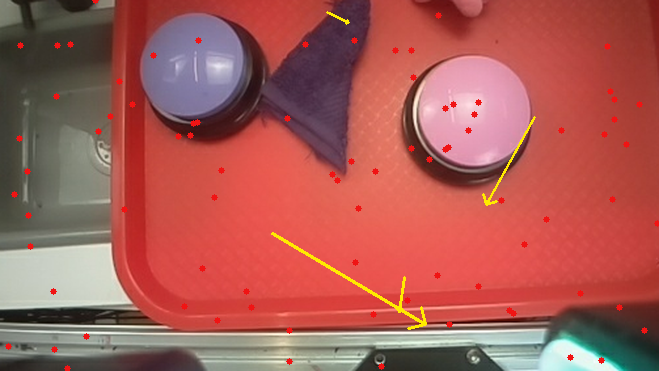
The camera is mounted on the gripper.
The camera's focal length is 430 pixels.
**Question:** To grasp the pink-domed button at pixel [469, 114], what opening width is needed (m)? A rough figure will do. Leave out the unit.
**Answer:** 0.08

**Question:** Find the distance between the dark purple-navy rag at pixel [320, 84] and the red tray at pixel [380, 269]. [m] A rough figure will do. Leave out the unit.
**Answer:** 0.13

